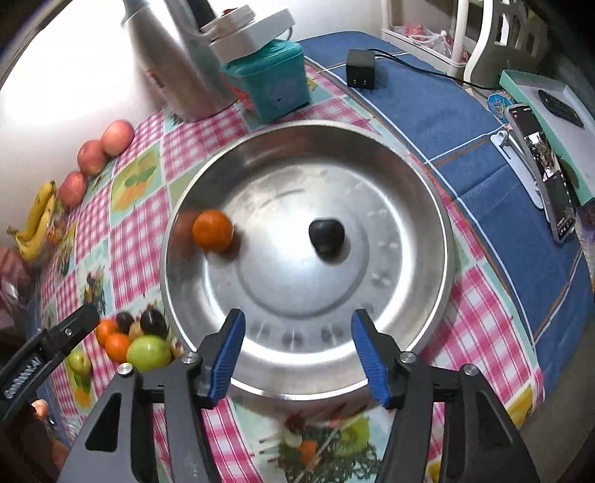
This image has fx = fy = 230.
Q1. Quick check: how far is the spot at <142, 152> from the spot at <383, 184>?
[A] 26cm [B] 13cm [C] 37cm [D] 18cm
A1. C

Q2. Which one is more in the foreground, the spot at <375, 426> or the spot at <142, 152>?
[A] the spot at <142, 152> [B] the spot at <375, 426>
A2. B

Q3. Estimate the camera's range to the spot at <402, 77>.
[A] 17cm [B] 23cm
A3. B

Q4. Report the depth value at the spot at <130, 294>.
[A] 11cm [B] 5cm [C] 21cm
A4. C

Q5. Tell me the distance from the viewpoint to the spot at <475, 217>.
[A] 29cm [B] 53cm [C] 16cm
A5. C

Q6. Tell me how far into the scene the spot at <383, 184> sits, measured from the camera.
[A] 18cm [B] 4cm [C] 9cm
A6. A

